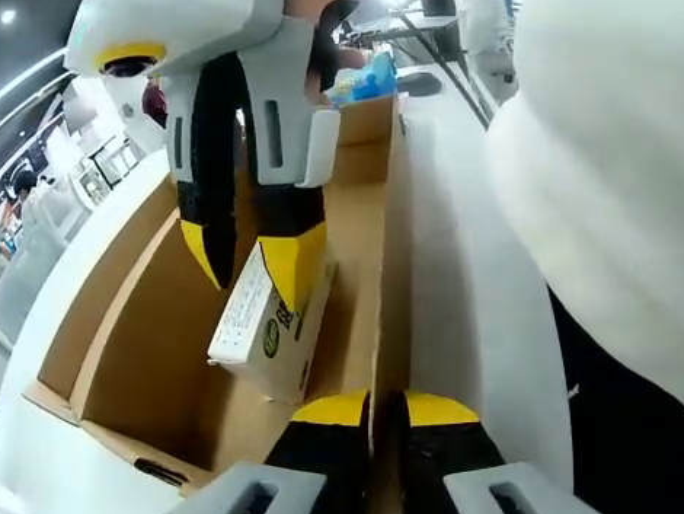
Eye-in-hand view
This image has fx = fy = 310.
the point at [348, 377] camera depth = 17.9 cm.
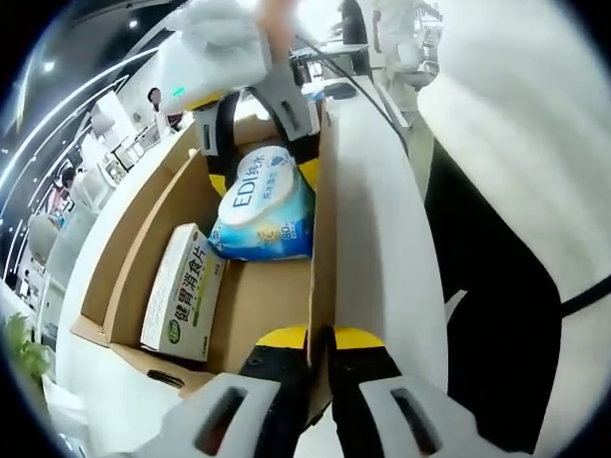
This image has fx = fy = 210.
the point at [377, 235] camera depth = 19.9 cm.
